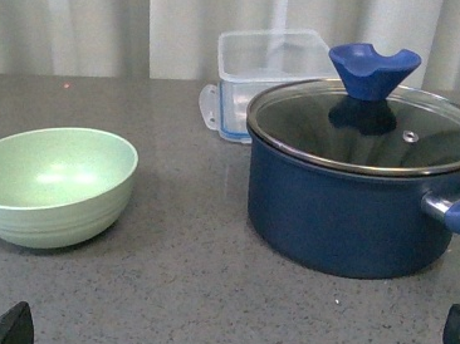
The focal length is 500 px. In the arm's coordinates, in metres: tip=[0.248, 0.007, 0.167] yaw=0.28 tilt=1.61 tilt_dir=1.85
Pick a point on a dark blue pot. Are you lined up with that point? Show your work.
Dark blue pot: pixel (357, 198)
Where the gripper would land if it went straight down: below the image
Error right in the image ~ 0.097 m
Error up in the image ~ 0.205 m
Image right, in the arm's axes = (cos(yaw), sin(yaw)) = (cos(0.28), sin(0.28)) = (0.961, 0.276)
Image up, in the arm's axes = (-sin(yaw), cos(yaw)) = (-0.276, 0.961)
Move = error right * image right + error up * image up = 0.097 * (0.961, 0.276) + 0.205 * (-0.276, 0.961) = (0.037, 0.224) m
New position = tip + move = (0.248, 0.007) + (0.037, 0.224) = (0.285, 0.231) m
Distance to move = sqrt(0.037**2 + 0.224**2) = 0.227 m
Lined up (within 0.02 m)? 0.227 >= 0.02, so no
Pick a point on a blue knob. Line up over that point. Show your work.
Blue knob: pixel (375, 67)
Where the gripper would land if it went straight down: below the image
Error right in the image ~ 0.122 m
Error up in the image ~ 0.271 m
Image right, in the arm's axes = (cos(yaw), sin(yaw)) = (cos(0.28), sin(0.28)) = (0.961, 0.276)
Image up, in the arm's axes = (-sin(yaw), cos(yaw)) = (-0.276, 0.961)
Move = error right * image right + error up * image up = 0.122 * (0.961, 0.276) + 0.271 * (-0.276, 0.961) = (0.042, 0.294) m
New position = tip + move = (0.248, 0.007) + (0.042, 0.294) = (0.290, 0.301) m
Distance to move = sqrt(0.042**2 + 0.294**2) = 0.297 m
Already lined up (within 0.02 m)? 0.297 >= 0.02, so no
